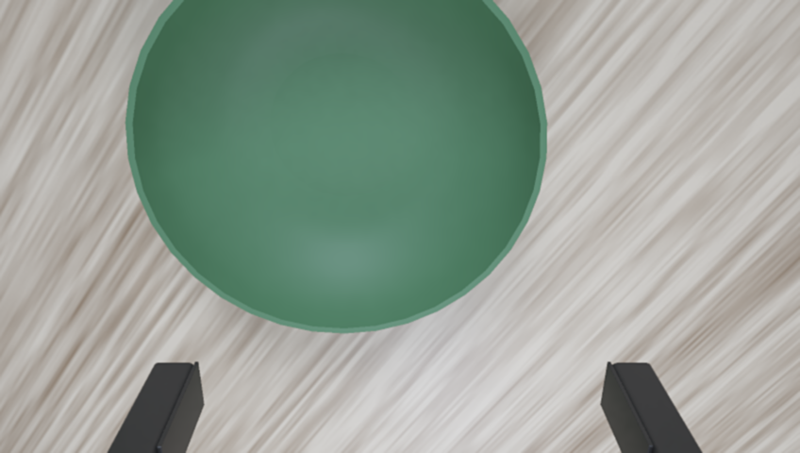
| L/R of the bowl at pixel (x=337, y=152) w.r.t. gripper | left |
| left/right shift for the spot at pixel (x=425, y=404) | right: 1.7 centimeters |
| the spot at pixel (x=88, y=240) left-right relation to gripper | left |
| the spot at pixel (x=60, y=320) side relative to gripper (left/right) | left |
